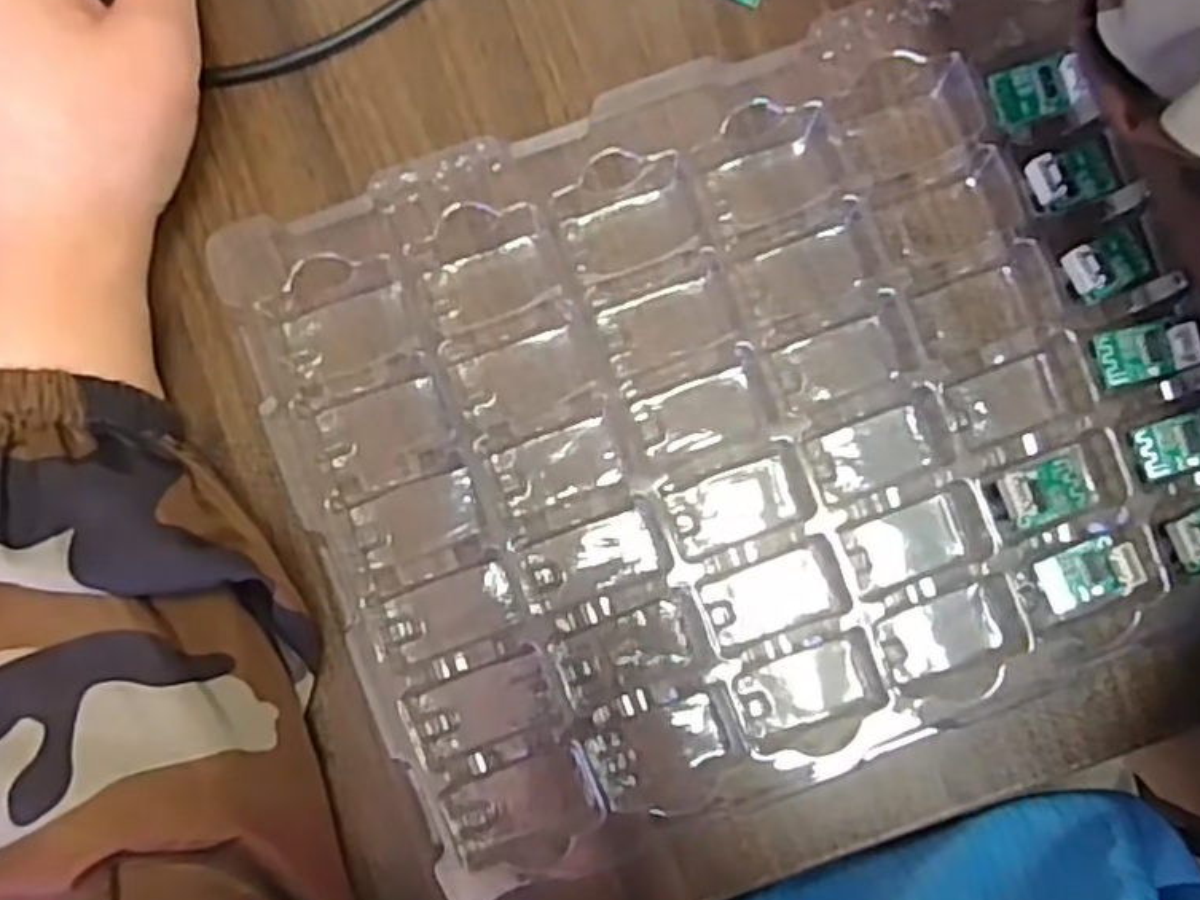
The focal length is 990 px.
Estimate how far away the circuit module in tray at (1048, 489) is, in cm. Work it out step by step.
Edges: (1006, 510), (1089, 473)
Physical span ≈ 2.8 cm
Apparent span = √((1089 - 1006)² + (510 - 473)²) = 91 px
Distance = focal length · physical span / apparent span = 990 · 2.8 / 91 = 30.5 cm
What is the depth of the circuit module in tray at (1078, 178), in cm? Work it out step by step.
Edges: (1028, 190), (1116, 161)
Physical span ≈ 2.8 cm
Apparent span = √((1116 - 1028)² + (190 - 161)²) = 93 px
Distance = focal length · physical span / apparent span = 990 · 2.8 / 93 = 29.8 cm
